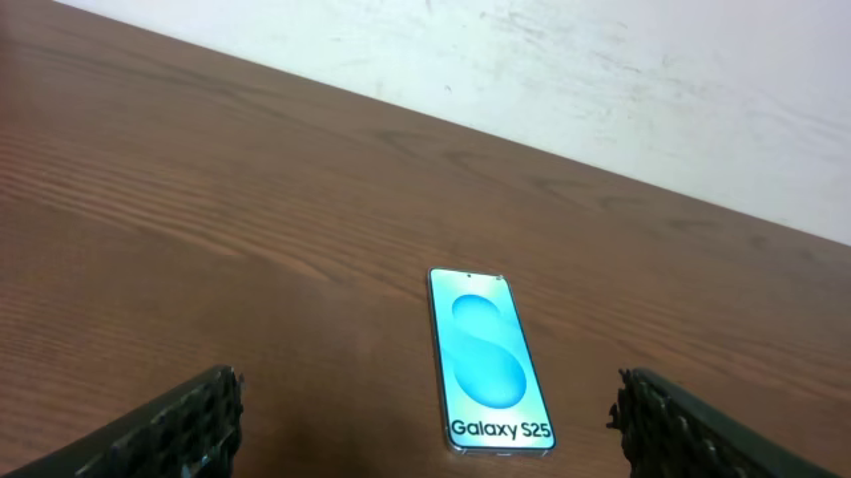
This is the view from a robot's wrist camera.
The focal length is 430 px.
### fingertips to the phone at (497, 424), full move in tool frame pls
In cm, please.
4.2 cm right, then 14.0 cm down, then 11.2 cm forward

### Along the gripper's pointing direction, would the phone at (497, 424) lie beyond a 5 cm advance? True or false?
True

